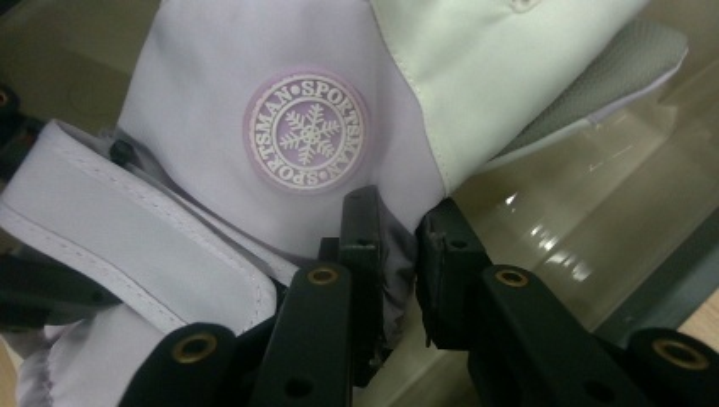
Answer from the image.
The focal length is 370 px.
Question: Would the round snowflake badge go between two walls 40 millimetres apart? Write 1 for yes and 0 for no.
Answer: 1

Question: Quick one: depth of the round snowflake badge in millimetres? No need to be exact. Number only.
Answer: 91

